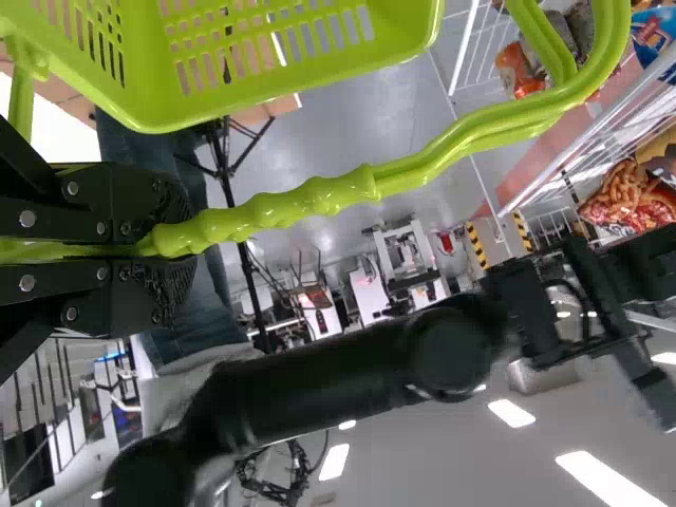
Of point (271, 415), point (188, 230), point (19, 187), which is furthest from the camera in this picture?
point (271, 415)

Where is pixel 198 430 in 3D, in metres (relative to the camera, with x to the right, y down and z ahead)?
(-0.120, 0.156, 0.354)

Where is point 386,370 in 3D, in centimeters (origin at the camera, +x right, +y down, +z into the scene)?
(3.9, 9.7, 33.4)

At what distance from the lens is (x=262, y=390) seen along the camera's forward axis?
0.347 meters

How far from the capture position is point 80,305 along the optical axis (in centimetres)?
15.2

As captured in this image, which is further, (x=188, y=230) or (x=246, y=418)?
(x=246, y=418)

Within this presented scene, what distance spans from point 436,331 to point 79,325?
0.252m

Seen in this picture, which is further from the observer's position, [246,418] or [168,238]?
[246,418]

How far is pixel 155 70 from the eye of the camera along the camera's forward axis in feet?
1.104

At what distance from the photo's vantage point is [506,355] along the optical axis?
0.348 m

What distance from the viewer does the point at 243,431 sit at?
0.344 meters

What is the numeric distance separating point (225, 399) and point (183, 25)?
31.8 cm

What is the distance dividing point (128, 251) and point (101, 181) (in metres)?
0.031

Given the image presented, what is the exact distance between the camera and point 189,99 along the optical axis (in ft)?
1.157

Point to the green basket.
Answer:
[152, 100]

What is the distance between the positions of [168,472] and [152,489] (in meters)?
0.016

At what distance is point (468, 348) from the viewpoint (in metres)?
0.329

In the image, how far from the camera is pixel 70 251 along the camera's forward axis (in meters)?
0.153
